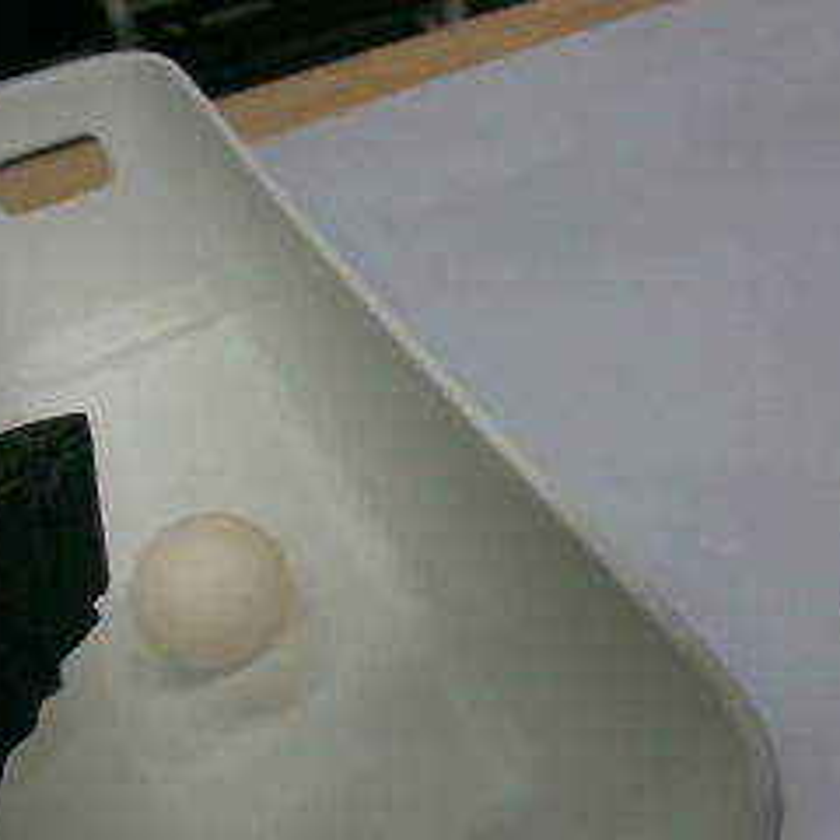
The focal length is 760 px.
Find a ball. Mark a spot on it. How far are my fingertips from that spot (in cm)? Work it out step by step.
Where the fingertips would meet: at (470, 470), depth: about 11.4 cm
Ball: at (211, 589), depth: about 18.4 cm
Ahead = object depth - fingertip depth = 18.4 - 11.4 = 7.0 cm
Right of the fingertips: about -5.7 cm
Down from the fingertips: about 3.4 cm
Straight-line distance = sqrt(ahead^2 + right^2 + down^2) = sqrt(7.0^2 + (-5.7)^2 + 3.4^2) = 9.6 cm
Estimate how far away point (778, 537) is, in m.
0.22
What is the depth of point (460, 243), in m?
0.32
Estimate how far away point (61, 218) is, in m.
0.27
